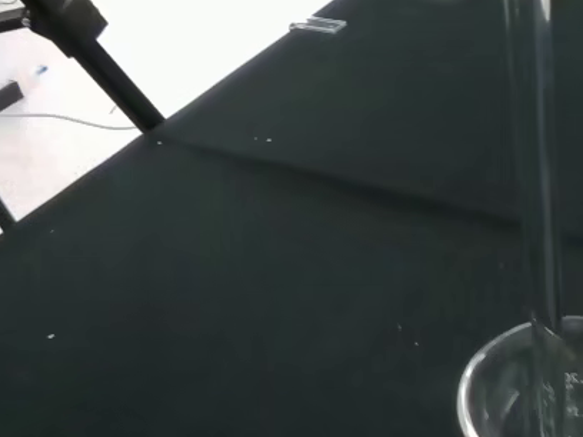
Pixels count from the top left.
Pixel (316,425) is 0.0 cm above the tabletop.
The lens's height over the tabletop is 29.6 cm.
